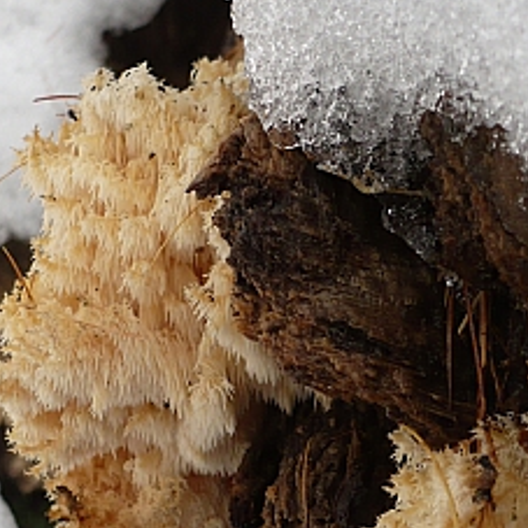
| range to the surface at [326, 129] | 41 cm |
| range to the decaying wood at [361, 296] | 43 cm |
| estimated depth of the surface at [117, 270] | 47 cm |
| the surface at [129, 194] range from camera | 47 cm |
